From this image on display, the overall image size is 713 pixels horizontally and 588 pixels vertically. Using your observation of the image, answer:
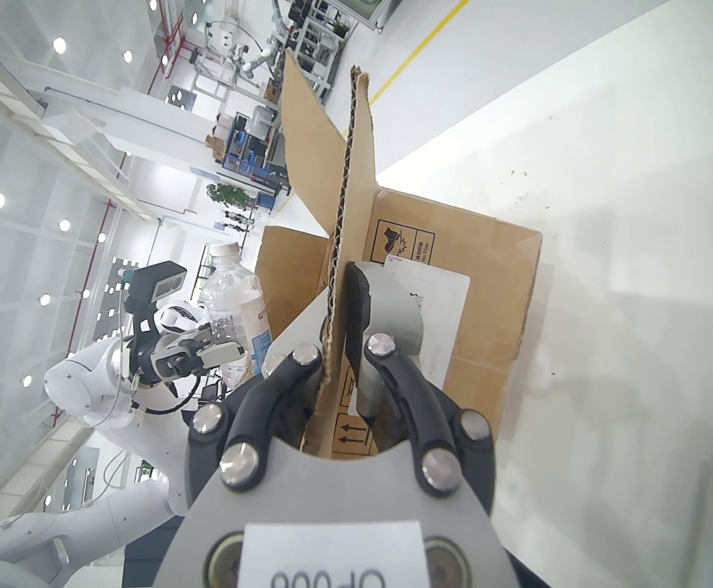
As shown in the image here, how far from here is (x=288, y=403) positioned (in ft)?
0.257

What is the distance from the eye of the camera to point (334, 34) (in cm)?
398.5

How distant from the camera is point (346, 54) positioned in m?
3.842

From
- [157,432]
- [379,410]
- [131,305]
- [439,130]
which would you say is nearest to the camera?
[379,410]

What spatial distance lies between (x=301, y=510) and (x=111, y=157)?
7.877 m

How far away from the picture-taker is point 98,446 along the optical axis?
5.120 meters

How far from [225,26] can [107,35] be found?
2067mm

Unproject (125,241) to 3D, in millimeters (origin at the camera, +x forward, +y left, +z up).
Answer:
(6391, 5454, 1023)

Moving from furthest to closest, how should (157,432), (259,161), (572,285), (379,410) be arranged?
(259,161), (157,432), (572,285), (379,410)

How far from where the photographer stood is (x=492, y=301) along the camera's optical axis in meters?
0.187

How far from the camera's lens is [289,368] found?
0.082 m

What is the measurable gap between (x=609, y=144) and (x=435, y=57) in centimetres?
204.0

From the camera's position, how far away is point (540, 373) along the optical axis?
10.80 inches

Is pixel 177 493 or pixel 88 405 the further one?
pixel 177 493

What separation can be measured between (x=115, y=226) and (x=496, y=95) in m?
8.136

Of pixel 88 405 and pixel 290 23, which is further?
pixel 290 23

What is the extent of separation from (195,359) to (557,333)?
1.326 ft

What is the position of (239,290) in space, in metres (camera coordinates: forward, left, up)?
(0.300, 0.122, -0.008)

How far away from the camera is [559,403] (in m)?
0.252

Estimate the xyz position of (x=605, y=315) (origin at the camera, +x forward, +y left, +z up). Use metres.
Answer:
(0.233, -0.240, -0.030)

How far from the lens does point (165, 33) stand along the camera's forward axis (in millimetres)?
5117

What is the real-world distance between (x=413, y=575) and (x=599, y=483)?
29.3cm
